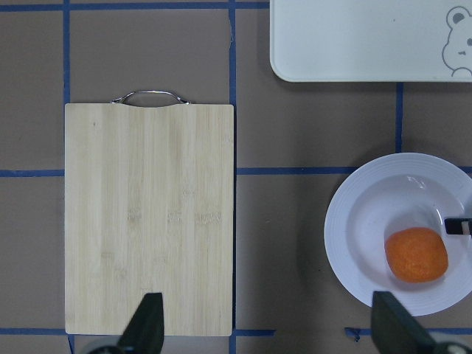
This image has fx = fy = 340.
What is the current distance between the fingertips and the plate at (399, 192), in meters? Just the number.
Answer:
0.397
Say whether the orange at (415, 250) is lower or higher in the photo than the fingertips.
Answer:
higher
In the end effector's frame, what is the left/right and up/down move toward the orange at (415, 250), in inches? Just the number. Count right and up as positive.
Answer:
[8.7, -2.8]
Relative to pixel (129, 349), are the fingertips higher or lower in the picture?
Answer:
higher
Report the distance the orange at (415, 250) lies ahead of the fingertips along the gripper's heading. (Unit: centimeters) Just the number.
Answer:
29.0
